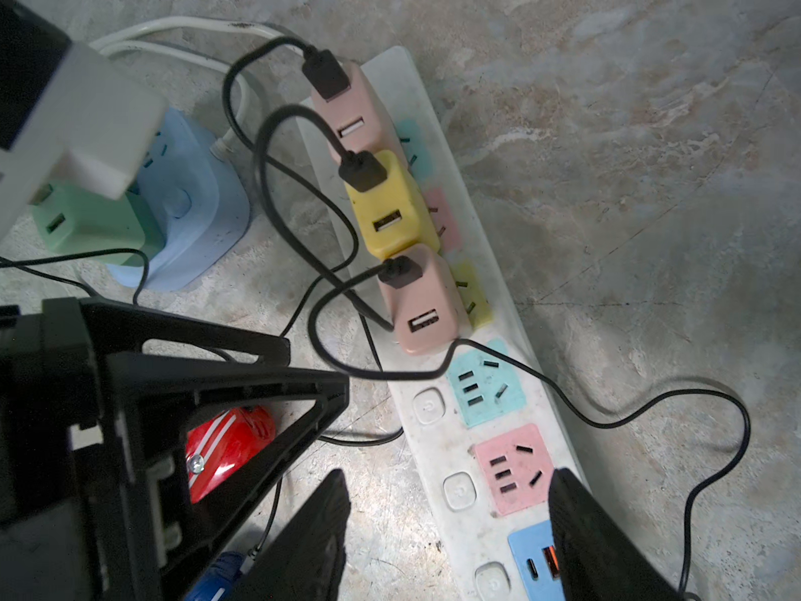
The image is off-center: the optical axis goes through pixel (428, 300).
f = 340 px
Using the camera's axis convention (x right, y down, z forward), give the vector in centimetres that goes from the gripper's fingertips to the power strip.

(2.2, 1.3, 7.6)

